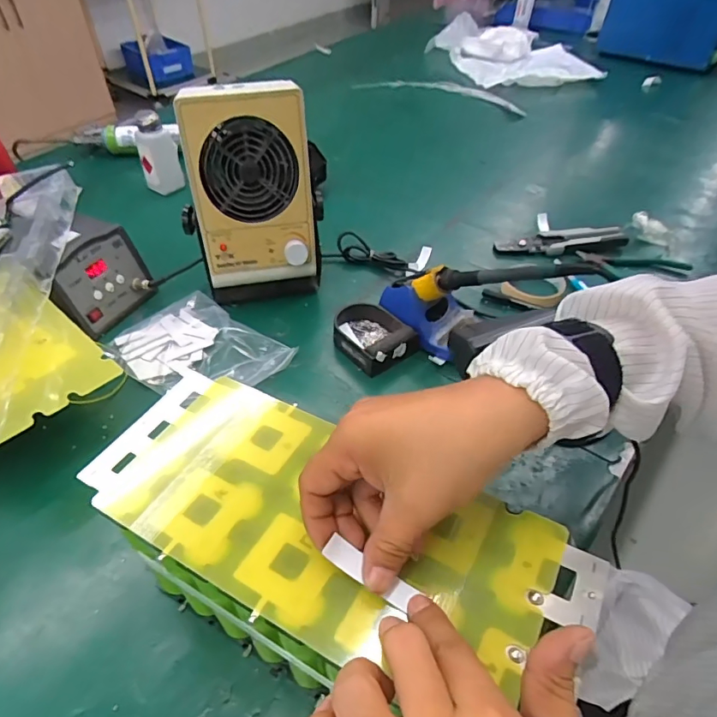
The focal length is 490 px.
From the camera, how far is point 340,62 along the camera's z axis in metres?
1.301

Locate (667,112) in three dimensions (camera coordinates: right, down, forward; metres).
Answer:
(0.681, -0.536, 1.187)

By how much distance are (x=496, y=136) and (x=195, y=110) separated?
2.421 feet

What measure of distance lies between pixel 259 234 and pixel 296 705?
50.2 cm

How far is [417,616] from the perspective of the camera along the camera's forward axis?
0.244 meters

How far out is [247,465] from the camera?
0.327 meters

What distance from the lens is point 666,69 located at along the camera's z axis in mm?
1328

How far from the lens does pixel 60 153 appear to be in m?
0.941

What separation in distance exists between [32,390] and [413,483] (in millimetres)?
398

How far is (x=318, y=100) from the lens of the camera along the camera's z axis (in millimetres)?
1128

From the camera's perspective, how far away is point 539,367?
9.93 inches

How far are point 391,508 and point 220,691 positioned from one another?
9.10 inches

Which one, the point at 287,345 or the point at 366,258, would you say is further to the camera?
the point at 366,258

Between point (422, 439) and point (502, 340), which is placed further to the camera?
point (502, 340)

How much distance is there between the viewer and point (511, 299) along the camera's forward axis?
68.8 centimetres

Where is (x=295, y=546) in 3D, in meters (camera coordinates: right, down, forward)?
(-0.039, 0.116, 0.285)

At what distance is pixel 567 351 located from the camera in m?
0.260

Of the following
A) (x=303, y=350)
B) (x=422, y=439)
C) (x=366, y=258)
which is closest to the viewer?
(x=422, y=439)

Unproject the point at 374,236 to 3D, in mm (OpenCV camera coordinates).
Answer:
(22, -181, 766)

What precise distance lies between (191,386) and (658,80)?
1426 mm

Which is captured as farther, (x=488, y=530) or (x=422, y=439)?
(x=488, y=530)

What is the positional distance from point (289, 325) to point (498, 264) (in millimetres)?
337

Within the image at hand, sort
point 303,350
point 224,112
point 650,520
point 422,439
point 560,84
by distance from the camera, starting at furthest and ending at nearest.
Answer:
point 560,84
point 650,520
point 303,350
point 224,112
point 422,439
